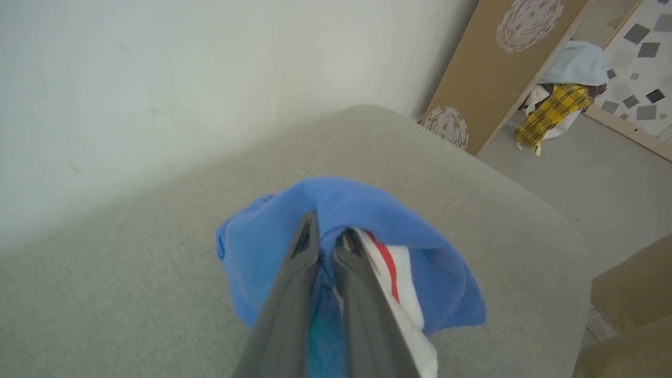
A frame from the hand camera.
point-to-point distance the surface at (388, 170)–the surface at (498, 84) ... 61 cm
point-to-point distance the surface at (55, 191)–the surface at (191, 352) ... 31 cm
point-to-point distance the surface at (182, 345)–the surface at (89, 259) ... 15 cm
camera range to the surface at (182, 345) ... 22 cm
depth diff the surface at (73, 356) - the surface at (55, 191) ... -13 cm
